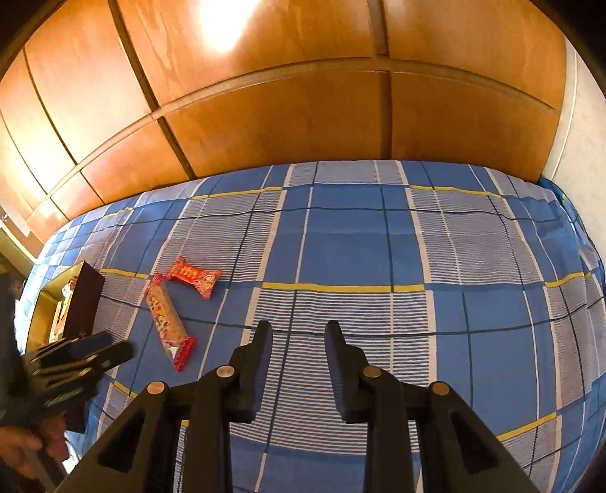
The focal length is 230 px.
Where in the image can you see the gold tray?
[42,307]

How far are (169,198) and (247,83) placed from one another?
10.05 inches

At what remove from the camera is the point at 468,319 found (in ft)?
0.58

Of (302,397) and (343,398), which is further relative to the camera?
(302,397)

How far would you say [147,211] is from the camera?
0.38m

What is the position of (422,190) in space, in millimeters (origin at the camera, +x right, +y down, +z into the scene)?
(174, -104, 280)

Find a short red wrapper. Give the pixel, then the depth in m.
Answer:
(195,276), 0.252 m

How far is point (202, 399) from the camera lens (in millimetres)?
60

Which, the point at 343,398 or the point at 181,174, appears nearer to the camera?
the point at 343,398

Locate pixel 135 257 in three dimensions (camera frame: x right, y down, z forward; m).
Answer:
(-0.268, -0.013, 0.316)

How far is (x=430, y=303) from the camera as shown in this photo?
0.20 m

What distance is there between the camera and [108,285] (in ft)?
0.97

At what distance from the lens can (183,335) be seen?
0.677ft

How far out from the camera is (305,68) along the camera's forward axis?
0.817ft

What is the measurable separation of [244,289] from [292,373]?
0.341ft

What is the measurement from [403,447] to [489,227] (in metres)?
0.30

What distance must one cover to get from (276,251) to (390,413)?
226 millimetres

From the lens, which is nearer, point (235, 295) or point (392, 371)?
point (392, 371)

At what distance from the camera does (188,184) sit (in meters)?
0.40
